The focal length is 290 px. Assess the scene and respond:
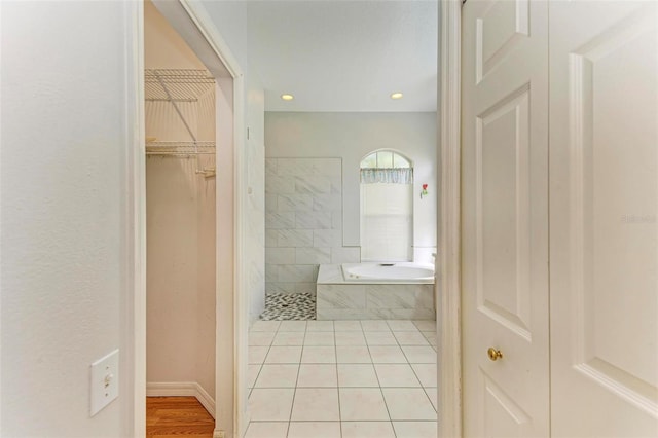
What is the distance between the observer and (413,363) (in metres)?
2.53

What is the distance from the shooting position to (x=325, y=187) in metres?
4.62

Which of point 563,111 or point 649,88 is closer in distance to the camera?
point 649,88

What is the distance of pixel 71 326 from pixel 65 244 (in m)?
0.17

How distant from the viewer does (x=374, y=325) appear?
132 inches

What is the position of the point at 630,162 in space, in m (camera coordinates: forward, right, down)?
(0.51, 0.54, -0.10)

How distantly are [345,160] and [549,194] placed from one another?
4055mm

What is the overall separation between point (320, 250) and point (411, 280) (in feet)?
5.25

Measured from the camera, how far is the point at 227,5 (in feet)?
4.86

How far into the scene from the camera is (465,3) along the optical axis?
1052 millimetres

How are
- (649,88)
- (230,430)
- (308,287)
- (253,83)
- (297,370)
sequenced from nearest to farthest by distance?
(649,88)
(230,430)
(297,370)
(253,83)
(308,287)

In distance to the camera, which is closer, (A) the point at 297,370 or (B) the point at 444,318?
(B) the point at 444,318

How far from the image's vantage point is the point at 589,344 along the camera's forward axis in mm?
586

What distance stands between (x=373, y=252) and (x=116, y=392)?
14.1 ft

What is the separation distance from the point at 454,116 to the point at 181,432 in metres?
2.33

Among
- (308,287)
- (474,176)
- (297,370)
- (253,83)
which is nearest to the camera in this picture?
(474,176)

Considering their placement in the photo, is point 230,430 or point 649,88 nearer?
point 649,88

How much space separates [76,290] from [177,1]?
3.33 ft

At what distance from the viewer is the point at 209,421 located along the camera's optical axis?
1.89 metres

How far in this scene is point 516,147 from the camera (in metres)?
0.79

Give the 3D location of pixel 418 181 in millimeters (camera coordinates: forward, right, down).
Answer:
(4703, 1473, -614)

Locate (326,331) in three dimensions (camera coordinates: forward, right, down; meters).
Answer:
(3.18, -0.03, 1.24)

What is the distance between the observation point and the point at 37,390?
52cm
